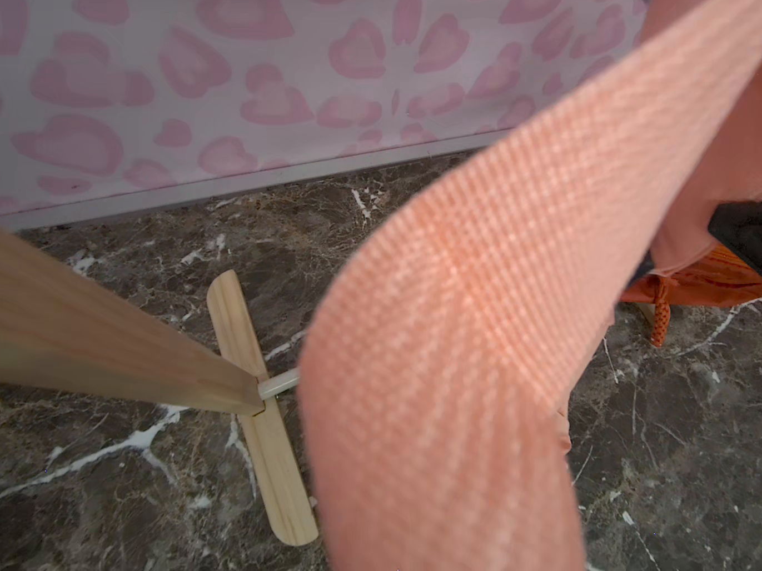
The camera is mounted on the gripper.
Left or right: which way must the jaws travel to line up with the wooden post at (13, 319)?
left
